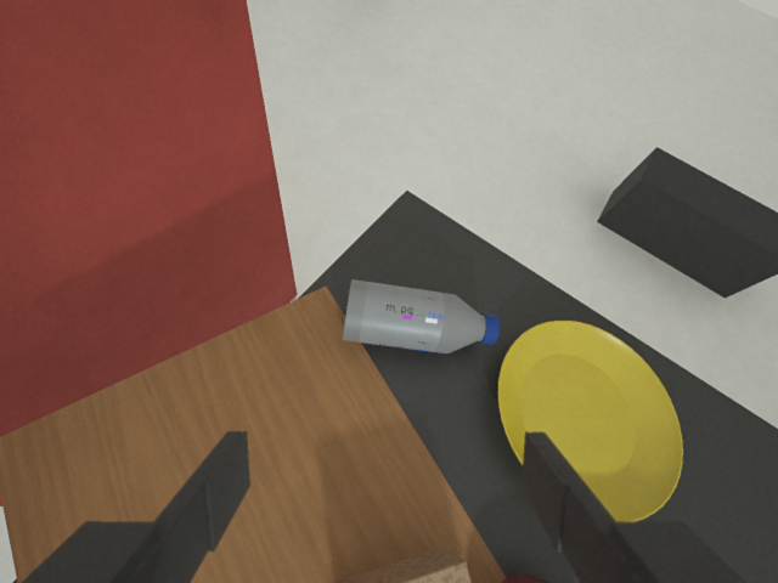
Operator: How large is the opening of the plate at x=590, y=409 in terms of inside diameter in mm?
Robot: About 180 millimetres
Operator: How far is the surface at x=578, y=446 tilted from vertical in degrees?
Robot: About 90 degrees
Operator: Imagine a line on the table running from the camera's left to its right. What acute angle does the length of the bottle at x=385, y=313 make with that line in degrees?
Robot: About 5 degrees
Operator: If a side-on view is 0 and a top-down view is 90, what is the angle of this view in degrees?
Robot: About 61 degrees
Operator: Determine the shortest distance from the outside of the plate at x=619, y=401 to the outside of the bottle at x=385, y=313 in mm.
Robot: About 17 millimetres
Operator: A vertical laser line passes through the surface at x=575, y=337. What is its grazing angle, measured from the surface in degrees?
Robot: About 57 degrees
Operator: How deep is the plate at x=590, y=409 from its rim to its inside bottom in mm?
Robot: About 20 millimetres
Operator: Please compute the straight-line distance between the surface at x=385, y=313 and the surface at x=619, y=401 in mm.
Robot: About 264 millimetres
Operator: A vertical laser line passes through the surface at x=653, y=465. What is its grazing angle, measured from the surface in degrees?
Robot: About 58 degrees
